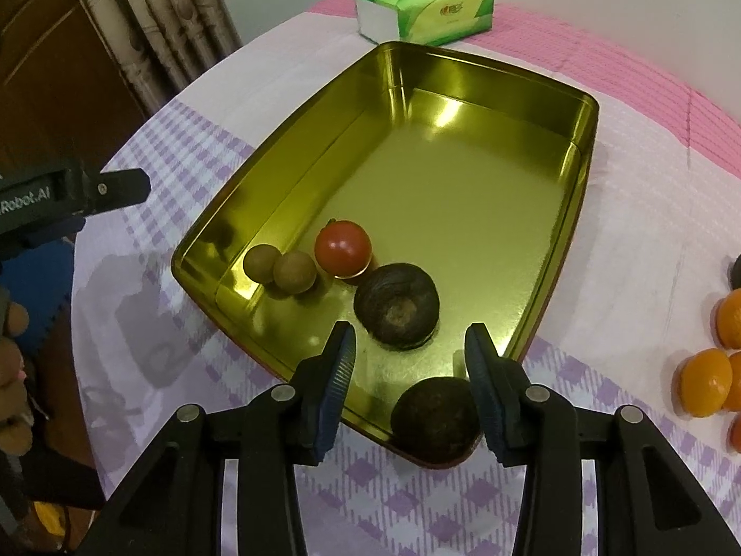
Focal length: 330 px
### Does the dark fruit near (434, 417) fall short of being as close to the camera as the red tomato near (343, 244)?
no

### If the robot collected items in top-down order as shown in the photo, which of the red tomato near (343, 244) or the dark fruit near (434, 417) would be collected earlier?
the red tomato

